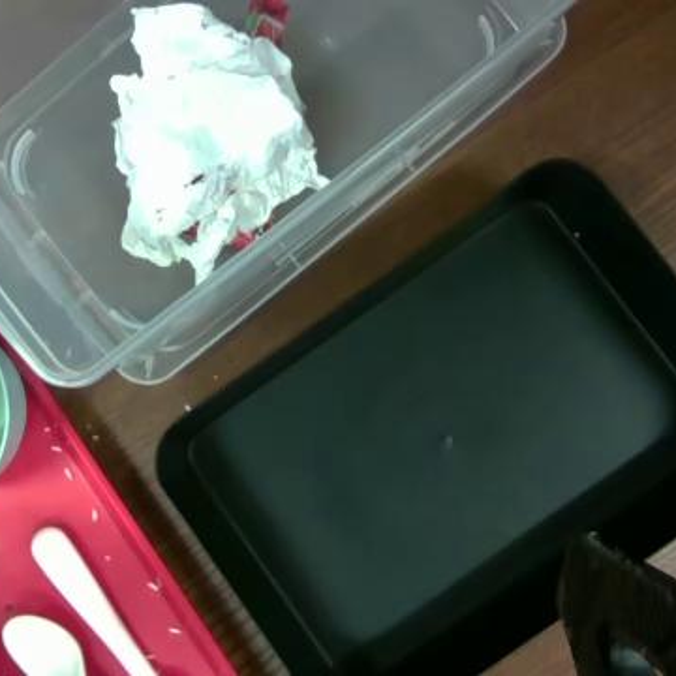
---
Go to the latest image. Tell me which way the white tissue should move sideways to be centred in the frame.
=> right
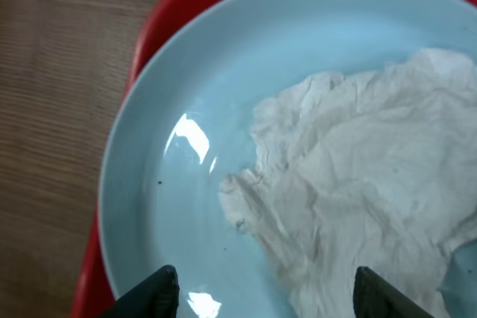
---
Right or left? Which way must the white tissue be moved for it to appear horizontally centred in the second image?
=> left
